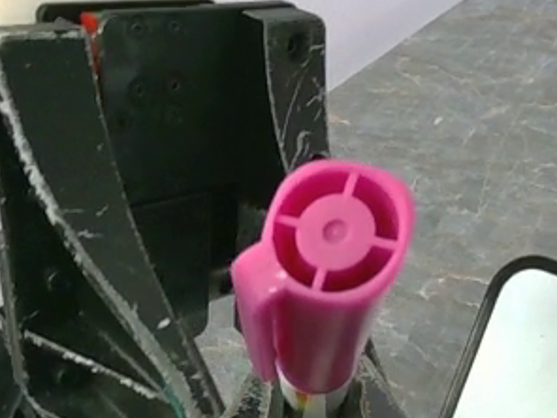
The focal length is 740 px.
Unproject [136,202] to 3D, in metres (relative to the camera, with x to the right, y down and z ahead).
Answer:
(-0.037, -0.001, 0.197)

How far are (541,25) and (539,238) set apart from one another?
0.930ft

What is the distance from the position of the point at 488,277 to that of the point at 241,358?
0.18 meters

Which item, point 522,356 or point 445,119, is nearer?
point 522,356

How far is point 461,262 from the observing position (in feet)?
1.67

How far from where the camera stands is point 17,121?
16.4cm

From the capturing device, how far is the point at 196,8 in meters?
0.19

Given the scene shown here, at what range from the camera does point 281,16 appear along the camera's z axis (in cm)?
19.9

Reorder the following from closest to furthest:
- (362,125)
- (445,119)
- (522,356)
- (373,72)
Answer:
(522,356)
(445,119)
(362,125)
(373,72)

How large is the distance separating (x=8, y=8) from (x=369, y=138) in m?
0.51

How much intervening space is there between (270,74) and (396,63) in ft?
1.89

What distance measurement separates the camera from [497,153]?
58.0 cm

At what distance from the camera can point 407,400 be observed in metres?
0.44

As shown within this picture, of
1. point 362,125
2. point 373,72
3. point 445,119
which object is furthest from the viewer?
point 373,72

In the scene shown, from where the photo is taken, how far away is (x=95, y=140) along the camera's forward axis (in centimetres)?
17.1

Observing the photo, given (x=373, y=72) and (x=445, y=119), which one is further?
(x=373, y=72)

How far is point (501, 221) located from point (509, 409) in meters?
0.26

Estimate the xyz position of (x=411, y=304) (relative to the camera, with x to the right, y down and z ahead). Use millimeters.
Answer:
(92, 65, 499)

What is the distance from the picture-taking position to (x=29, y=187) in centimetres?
18.4

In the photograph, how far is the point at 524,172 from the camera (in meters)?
0.55

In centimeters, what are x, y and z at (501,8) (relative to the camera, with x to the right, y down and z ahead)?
(22.4, -20.0, 74.6)

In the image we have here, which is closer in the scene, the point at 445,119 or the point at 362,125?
the point at 445,119

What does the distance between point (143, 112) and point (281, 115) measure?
0.04 m
